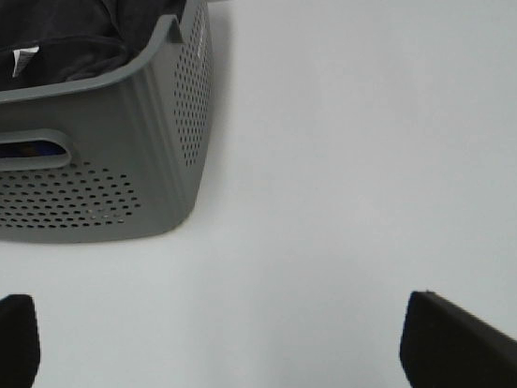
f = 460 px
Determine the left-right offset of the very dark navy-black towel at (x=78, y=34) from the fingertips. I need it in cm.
14.2 cm to the left
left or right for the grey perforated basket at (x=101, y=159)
Left
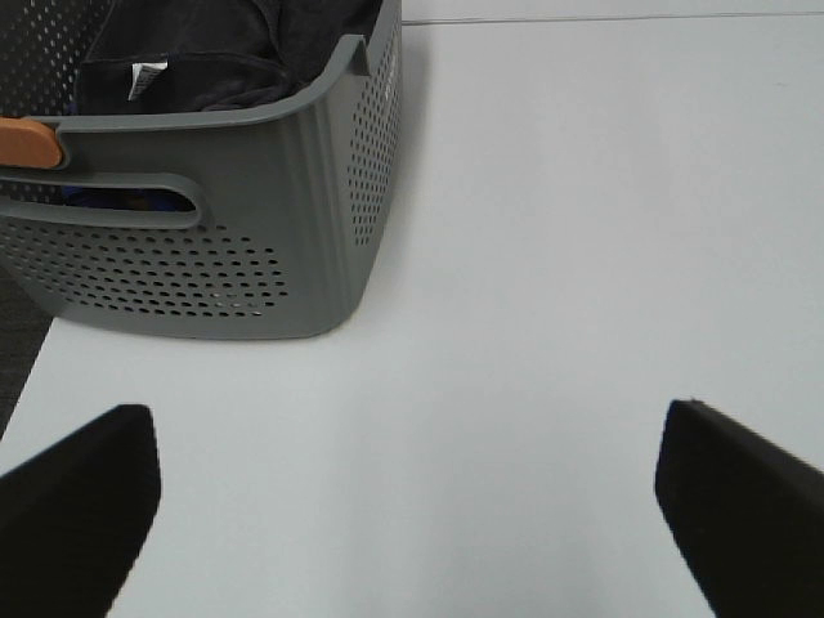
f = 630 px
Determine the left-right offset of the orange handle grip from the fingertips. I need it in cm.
16.2 cm to the left
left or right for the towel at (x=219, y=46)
Left
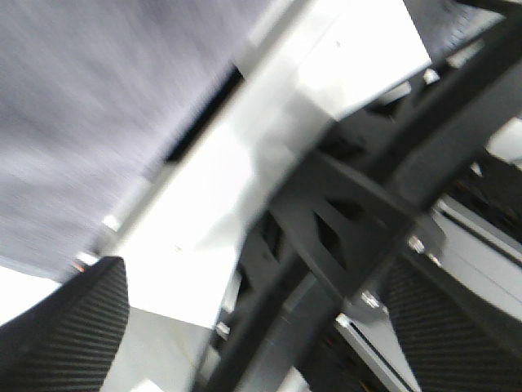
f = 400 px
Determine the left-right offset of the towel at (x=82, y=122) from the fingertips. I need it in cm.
7.5 cm to the left
